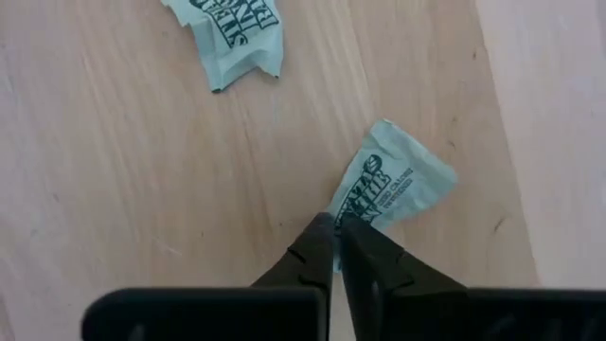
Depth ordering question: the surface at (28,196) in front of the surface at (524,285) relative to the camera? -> Yes
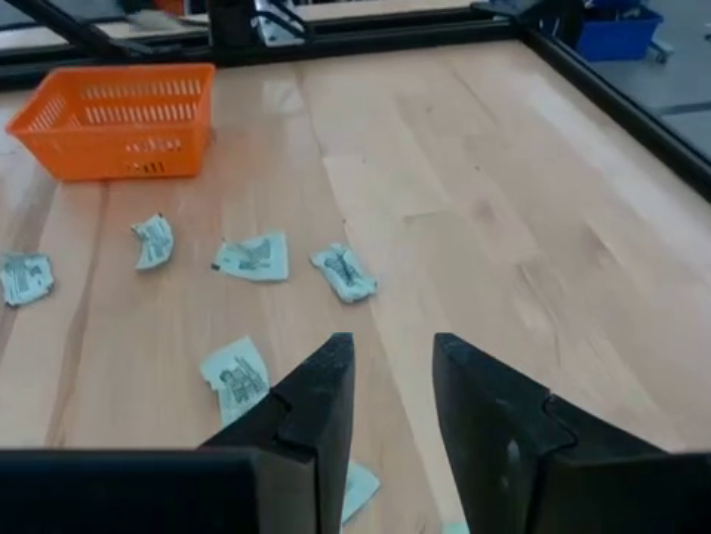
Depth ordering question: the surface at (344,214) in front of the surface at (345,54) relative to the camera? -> Yes
